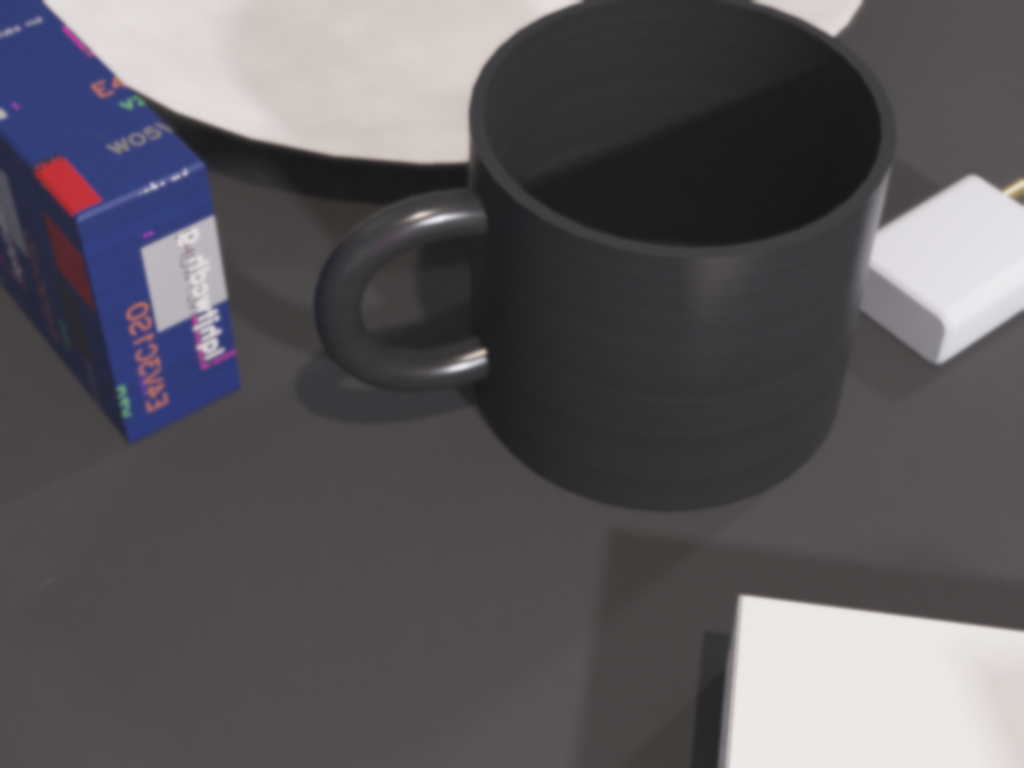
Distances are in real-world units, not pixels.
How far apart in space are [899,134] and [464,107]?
0.392 ft

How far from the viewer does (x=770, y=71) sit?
389mm

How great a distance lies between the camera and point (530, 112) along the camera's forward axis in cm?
38.9

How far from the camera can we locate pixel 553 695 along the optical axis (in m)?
0.349

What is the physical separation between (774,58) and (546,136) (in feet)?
0.180

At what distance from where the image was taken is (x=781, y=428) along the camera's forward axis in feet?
1.219

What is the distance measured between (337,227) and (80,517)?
108 millimetres

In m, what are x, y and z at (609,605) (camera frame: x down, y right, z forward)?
(0.047, 0.021, 0.364)

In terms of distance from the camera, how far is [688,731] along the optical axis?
0.344 m

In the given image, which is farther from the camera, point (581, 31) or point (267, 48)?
point (267, 48)

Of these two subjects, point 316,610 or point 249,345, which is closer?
point 316,610

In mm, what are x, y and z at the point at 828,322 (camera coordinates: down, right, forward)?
(-13, 65, 356)

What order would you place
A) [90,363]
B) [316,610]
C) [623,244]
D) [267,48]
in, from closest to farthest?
[623,244] < [316,610] < [90,363] < [267,48]

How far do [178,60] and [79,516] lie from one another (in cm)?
14.6

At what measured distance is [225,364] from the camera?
0.397 meters

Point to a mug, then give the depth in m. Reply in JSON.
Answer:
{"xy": [635, 322], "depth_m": 0.340}

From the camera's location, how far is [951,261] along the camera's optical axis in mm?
413

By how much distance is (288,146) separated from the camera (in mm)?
467
